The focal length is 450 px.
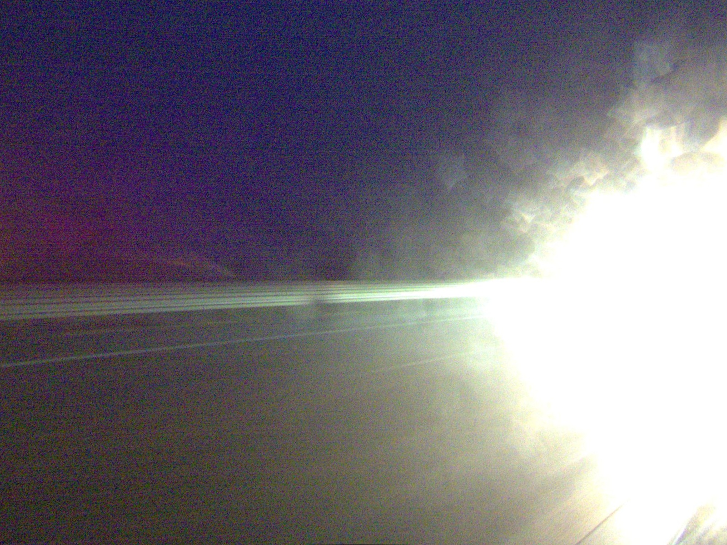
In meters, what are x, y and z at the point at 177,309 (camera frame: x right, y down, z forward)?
(-4.92, 0.96, 11.90)

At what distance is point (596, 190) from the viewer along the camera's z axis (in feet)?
8.18

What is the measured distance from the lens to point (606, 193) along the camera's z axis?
252cm

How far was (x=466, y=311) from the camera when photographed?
15665mm

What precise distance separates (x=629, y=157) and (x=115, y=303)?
11.3 metres

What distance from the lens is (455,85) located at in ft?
4.10

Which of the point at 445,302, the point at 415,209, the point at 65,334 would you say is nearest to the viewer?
the point at 415,209

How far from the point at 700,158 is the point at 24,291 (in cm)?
1176

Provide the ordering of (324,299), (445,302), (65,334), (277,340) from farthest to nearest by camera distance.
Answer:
1. (445,302)
2. (324,299)
3. (65,334)
4. (277,340)

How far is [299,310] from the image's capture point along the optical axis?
51.5ft

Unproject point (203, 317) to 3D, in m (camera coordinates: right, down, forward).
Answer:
(-4.59, 1.24, 12.90)

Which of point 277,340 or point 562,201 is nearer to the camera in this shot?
point 562,201

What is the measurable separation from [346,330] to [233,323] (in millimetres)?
3708

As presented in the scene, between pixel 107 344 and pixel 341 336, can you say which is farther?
pixel 107 344

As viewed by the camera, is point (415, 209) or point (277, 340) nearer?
point (415, 209)

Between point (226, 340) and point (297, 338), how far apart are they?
1.46 m

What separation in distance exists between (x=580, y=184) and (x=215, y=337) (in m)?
8.51

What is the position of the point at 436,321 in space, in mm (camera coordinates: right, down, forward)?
(2030, 1329, 12635)

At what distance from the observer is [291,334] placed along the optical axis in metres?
10.2

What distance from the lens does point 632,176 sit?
2.37 meters

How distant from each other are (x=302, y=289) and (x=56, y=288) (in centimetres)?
656

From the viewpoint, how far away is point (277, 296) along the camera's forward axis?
13788 millimetres

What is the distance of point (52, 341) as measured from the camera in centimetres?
1012
